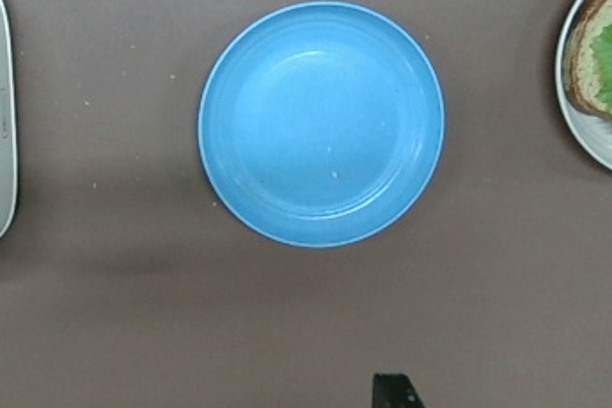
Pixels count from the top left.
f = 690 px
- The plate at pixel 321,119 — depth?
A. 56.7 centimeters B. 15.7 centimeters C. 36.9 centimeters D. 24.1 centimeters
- A
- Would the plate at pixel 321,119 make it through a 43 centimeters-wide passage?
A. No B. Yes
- B
